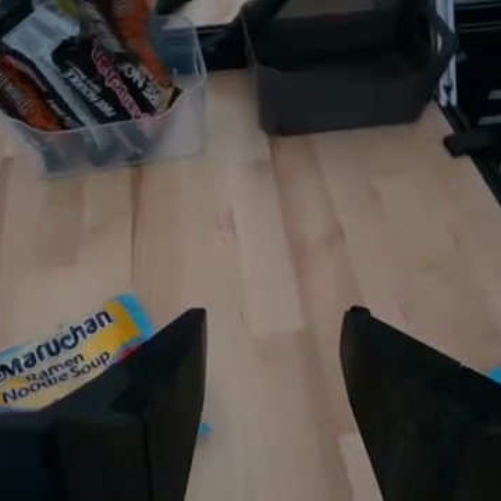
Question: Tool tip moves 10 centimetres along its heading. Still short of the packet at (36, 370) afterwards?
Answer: yes

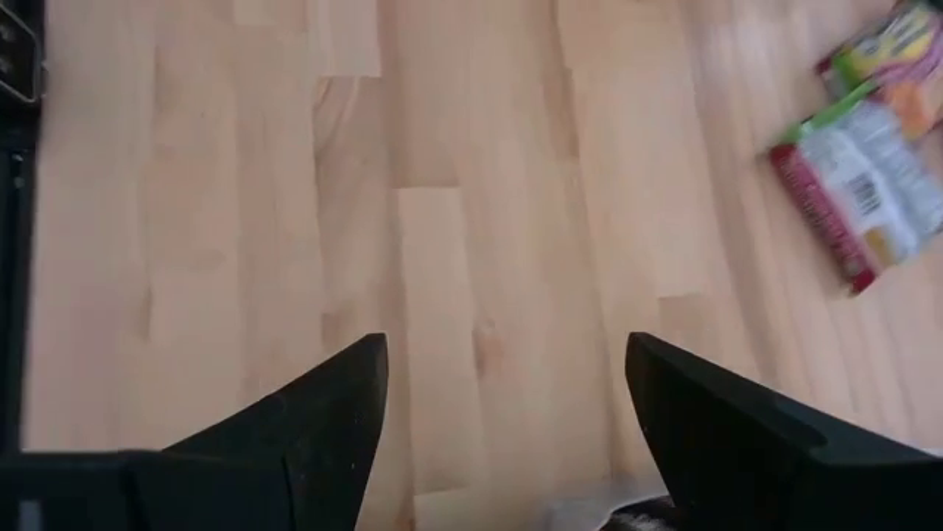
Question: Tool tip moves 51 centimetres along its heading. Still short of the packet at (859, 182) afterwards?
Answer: no

